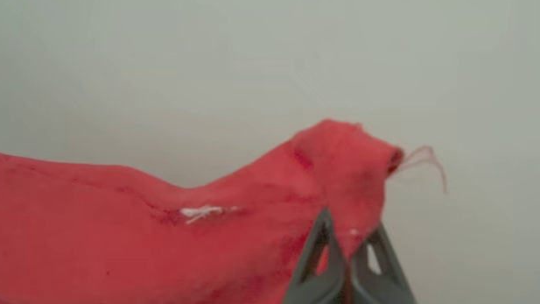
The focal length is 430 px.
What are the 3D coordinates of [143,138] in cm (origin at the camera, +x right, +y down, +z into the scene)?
(-9.3, -0.9, 34.1)

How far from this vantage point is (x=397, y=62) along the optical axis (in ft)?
0.790

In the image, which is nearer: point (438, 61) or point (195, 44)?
point (438, 61)

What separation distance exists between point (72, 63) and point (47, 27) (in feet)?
0.091

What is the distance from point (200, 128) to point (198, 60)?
4.8 centimetres

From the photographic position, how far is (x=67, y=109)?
1.180ft

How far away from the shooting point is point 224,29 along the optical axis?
27.8cm

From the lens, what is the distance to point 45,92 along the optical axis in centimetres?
36.2

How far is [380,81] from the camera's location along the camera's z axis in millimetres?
249

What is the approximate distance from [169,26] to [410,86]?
6.20 inches

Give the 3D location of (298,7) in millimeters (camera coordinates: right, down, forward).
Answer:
(17, -83, 253)

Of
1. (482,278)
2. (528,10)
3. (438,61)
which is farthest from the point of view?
(482,278)

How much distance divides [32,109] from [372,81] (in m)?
0.277

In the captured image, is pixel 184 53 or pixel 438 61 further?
pixel 184 53

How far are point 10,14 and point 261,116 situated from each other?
7.87 inches

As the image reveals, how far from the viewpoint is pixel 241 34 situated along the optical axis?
0.901ft

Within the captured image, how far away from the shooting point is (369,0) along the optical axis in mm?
234

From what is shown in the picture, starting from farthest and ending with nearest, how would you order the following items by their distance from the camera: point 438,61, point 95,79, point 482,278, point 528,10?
point 95,79 > point 482,278 > point 438,61 > point 528,10

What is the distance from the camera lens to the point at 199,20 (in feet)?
0.927

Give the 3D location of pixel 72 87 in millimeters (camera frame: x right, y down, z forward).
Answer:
(-145, -47, 348)

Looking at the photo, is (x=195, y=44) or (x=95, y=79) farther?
(x=95, y=79)

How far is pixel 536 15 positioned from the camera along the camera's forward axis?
20.2 centimetres

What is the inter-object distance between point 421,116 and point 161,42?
0.573 feet
